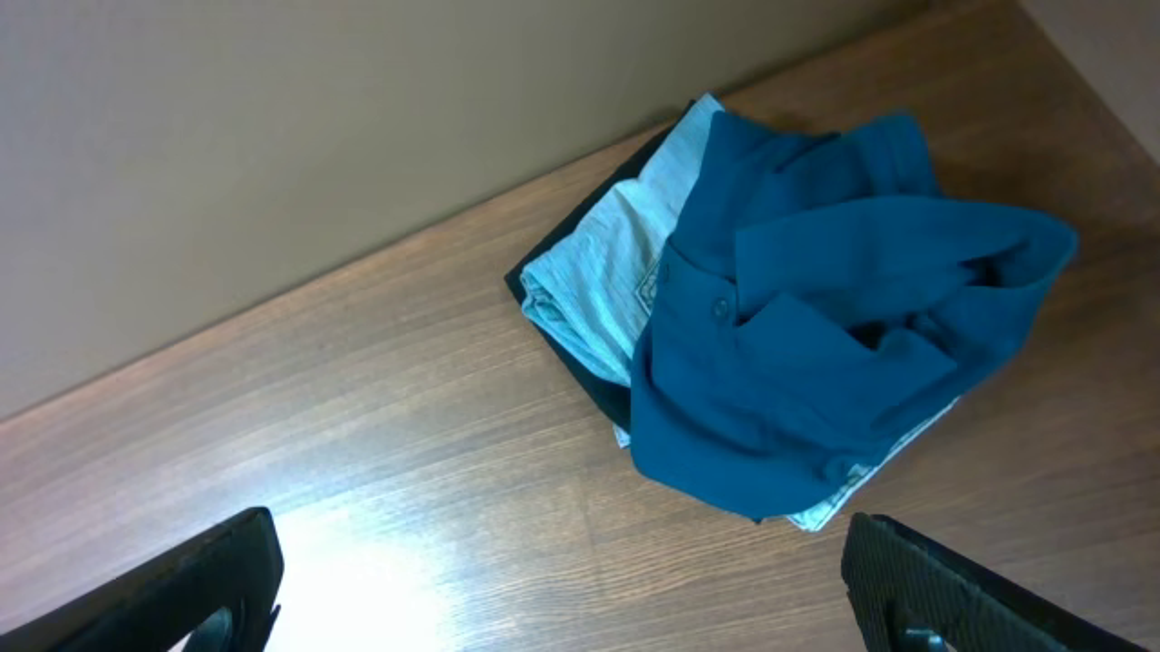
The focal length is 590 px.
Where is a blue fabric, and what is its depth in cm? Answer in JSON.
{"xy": [852, 287], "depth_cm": 32.4}
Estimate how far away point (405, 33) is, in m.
0.387
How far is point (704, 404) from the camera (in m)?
0.368
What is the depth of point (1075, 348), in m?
0.406
